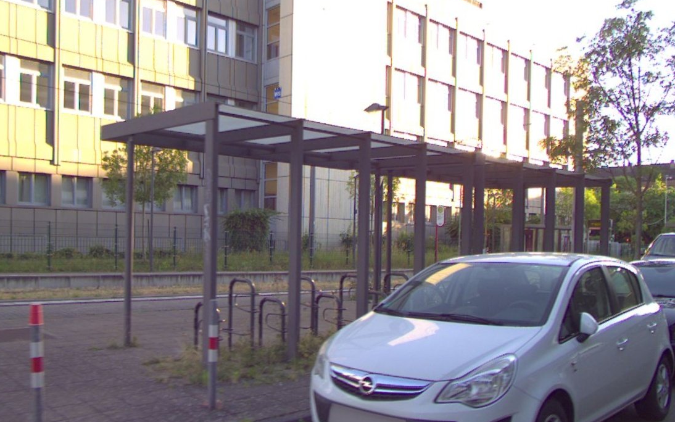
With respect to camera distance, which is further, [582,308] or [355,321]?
[582,308]

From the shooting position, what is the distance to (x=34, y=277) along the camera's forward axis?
16.8 m

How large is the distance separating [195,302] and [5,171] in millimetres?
20271

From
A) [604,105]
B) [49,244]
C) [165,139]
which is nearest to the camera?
[165,139]

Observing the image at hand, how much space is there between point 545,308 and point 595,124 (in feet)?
44.9

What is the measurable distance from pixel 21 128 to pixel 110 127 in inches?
911

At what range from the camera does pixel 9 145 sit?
87.2ft

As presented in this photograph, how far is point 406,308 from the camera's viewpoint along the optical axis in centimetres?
486

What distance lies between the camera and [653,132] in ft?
55.4

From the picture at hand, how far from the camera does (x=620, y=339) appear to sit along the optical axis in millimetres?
4956

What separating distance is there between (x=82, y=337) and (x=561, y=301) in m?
5.55

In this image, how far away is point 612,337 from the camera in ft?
16.0

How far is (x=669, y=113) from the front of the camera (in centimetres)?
1478

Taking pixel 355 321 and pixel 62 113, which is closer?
pixel 355 321

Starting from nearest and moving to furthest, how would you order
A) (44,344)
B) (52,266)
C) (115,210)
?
(44,344) → (52,266) → (115,210)

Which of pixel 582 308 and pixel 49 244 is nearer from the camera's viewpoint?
pixel 582 308

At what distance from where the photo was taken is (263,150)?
30.2ft

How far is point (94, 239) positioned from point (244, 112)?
22614 millimetres

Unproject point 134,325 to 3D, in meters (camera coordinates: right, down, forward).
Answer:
(-2.87, 1.56, 8.31)

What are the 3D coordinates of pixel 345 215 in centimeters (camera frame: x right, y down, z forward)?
(36, 25, 3974)

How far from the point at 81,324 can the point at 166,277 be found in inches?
483

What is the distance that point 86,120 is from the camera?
1166 inches

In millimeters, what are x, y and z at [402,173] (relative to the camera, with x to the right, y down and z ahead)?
(1220, -694, 12501)
